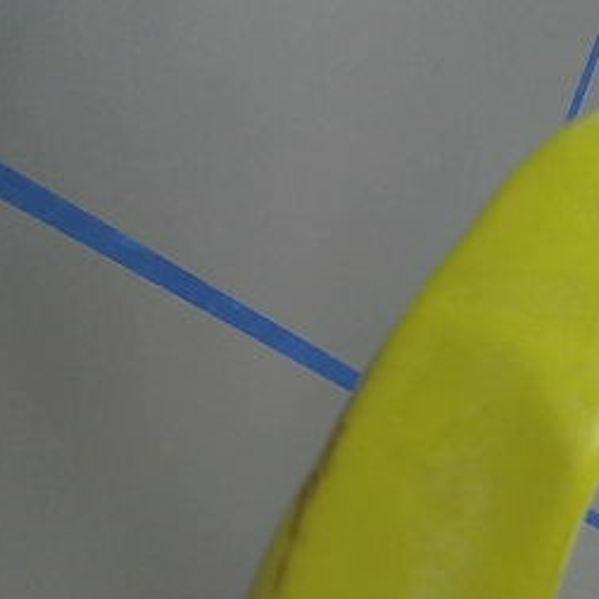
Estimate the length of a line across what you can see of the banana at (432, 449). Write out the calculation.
Actual span ~ 3.0 cm
Endpoints: (342, 418), (587, 502)
Span in the image = sqrt((587 - 342)**2 + (502 - 418)**2) = 259 px
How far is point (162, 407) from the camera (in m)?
0.416
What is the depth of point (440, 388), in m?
0.128
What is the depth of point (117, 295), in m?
0.388
